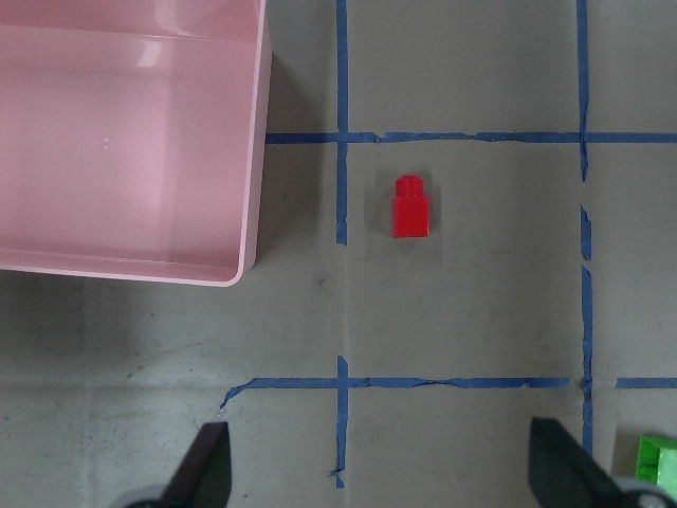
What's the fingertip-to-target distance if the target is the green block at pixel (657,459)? 17.4 inches
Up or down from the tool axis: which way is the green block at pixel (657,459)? down
